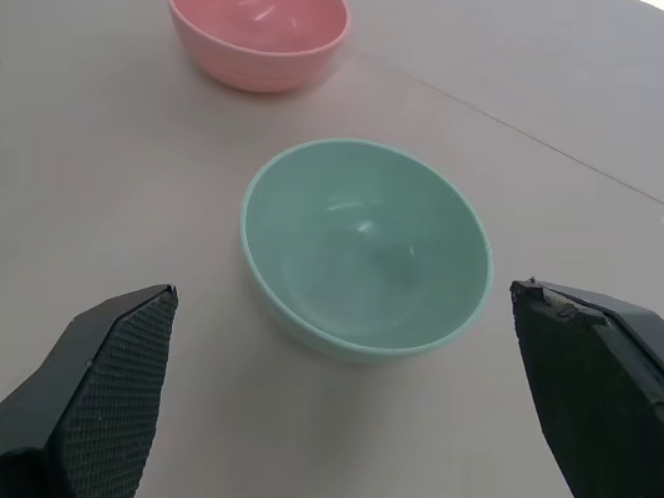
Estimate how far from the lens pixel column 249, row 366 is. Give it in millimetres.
246 mm
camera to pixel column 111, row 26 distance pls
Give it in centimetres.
37.2 cm
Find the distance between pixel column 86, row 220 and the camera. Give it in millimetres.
270 mm
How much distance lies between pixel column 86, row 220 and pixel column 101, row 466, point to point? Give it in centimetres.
23.7 cm
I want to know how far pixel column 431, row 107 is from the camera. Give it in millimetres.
406 mm
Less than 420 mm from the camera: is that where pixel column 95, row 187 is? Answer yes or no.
Yes
